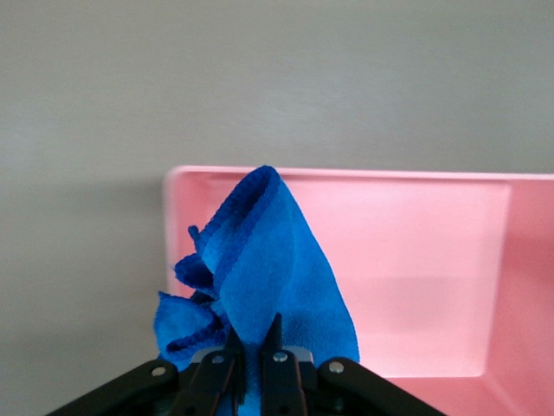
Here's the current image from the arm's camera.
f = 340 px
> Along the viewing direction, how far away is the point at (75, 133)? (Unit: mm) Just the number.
308
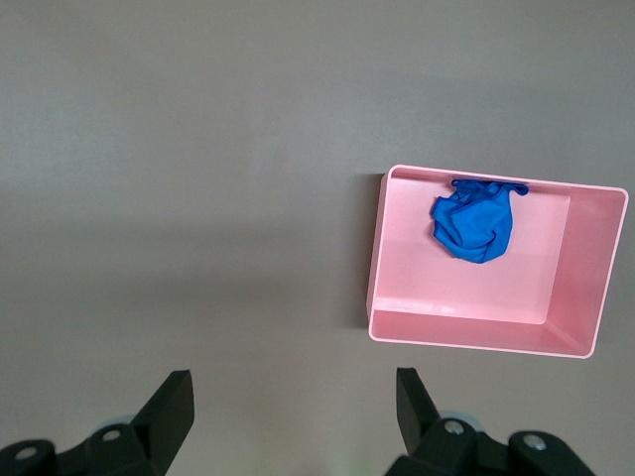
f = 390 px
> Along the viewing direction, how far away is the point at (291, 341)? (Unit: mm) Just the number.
639
